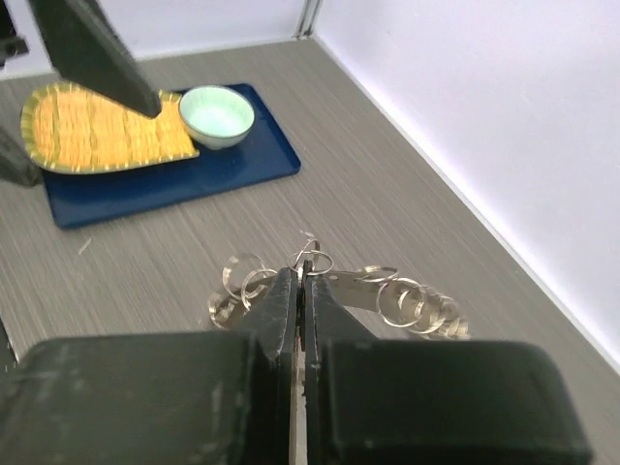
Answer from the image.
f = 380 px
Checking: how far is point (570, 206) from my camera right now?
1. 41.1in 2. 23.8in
2. 23.8in

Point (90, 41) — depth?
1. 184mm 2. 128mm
1. 184mm

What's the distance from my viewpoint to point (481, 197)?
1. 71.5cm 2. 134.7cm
1. 71.5cm

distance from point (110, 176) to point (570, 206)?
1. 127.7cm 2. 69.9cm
2. 69.9cm

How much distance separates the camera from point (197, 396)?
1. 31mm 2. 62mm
1. 31mm

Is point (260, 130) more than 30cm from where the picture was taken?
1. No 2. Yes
2. Yes

